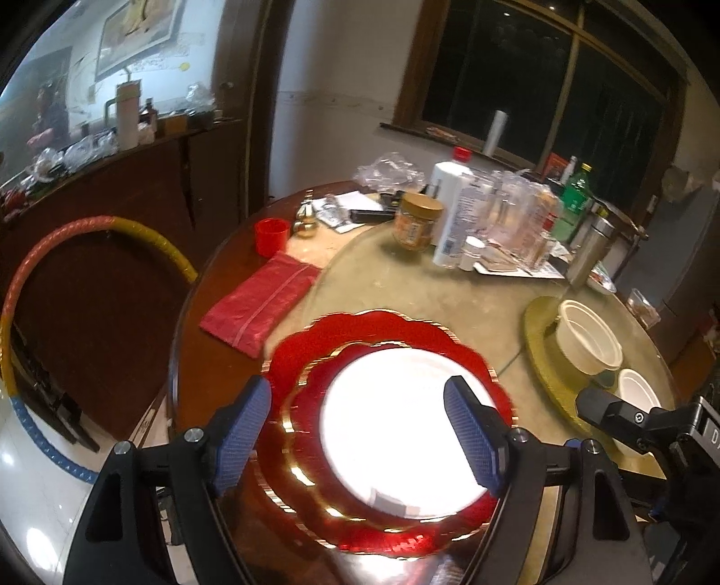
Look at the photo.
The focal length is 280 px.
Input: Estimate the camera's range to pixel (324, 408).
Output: approx. 17.0 cm
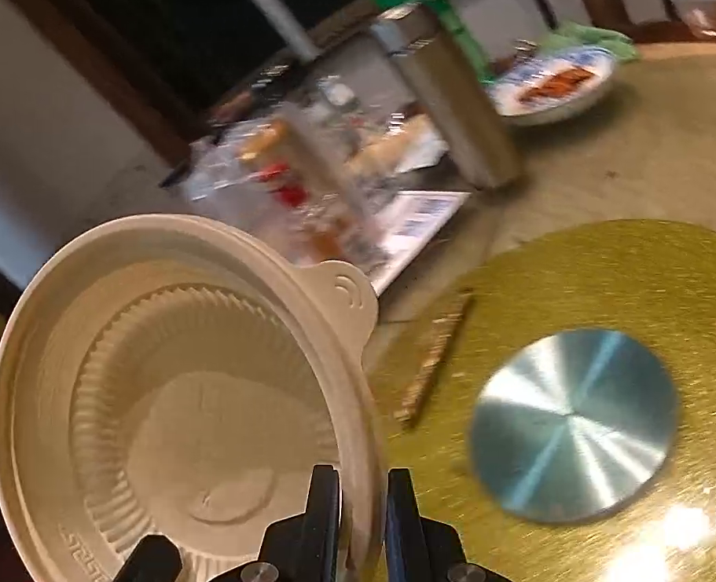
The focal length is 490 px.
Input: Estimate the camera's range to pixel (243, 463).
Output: approx. 15.8 cm
